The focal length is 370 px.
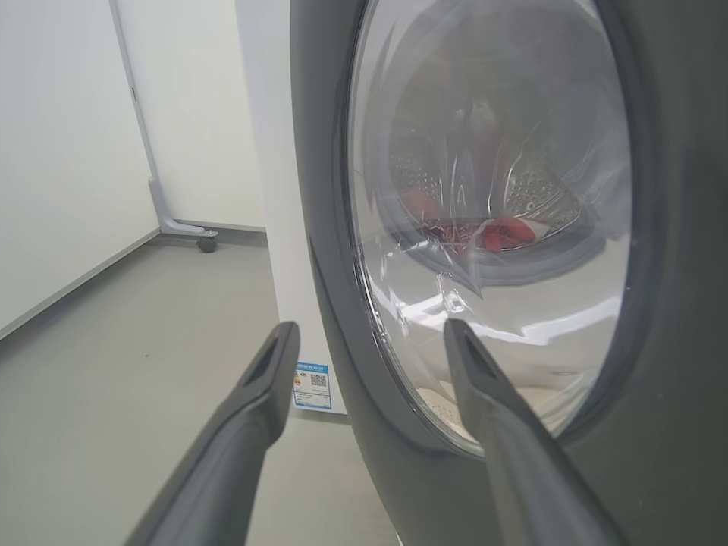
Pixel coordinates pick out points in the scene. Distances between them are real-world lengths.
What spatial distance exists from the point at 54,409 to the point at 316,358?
489 millimetres

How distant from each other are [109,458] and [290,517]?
30.0 cm

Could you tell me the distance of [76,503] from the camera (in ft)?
1.637

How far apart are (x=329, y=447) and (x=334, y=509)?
9.5 centimetres

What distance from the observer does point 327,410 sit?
614 mm

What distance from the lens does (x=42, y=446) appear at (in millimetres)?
573

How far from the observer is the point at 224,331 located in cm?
82.3

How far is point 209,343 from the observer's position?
78.9 cm

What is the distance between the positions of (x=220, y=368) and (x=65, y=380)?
0.290 m

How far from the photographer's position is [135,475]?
539 mm

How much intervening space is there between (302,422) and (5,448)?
46.9 centimetres

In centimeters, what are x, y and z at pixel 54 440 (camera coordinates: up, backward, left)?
(-27.0, -58.3, 49.7)

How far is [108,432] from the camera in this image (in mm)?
600

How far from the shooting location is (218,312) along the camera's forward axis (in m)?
0.880

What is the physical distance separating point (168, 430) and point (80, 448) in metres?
0.130

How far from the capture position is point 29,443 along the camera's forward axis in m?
0.575

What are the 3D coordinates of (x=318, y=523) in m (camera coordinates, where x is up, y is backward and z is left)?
(-0.328, -0.490, 0.060)

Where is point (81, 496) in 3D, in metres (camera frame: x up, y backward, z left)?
(-0.313, -0.509, 0.395)
